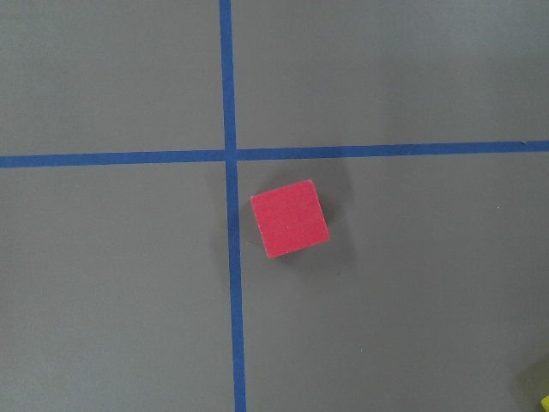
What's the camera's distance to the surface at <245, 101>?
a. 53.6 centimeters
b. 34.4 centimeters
b
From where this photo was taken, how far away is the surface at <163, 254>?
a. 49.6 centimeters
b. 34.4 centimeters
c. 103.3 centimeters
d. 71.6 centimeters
b
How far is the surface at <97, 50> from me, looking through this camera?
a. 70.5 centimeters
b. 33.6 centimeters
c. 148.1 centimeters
b
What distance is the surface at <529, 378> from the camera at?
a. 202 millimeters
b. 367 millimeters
b
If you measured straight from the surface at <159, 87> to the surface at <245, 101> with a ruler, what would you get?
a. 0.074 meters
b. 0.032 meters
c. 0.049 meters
a
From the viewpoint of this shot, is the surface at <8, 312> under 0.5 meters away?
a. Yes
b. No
a
